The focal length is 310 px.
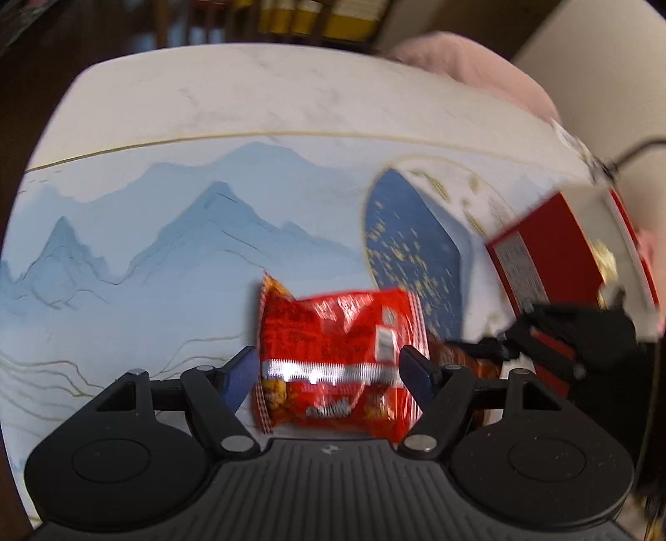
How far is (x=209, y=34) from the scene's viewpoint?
1.855 ft

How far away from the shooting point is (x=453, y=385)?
86mm

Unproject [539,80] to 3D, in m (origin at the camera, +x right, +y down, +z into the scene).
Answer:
(0.804, -0.753, 0.800)

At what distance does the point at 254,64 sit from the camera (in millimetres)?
298

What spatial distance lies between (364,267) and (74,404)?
23.5 cm

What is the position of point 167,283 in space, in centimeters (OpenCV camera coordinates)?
(-10.8, 0.4, 18.9)

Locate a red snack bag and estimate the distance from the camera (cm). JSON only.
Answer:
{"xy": [333, 329], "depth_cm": 17.5}

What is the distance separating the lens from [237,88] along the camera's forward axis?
10.76 inches

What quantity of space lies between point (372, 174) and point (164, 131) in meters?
0.198

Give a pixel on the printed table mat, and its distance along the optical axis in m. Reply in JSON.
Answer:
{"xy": [146, 250], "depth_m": 0.191}

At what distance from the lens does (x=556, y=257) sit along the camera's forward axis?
0.736 feet

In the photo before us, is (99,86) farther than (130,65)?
No

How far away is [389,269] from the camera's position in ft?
0.814

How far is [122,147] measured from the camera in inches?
8.27

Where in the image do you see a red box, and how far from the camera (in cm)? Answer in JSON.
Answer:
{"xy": [541, 266], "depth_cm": 24.1}

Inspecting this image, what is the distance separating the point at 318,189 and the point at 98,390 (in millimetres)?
227

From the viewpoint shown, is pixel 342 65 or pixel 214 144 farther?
pixel 342 65

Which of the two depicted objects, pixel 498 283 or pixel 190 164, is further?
pixel 498 283

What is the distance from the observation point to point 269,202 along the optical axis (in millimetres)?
236

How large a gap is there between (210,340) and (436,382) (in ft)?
0.462
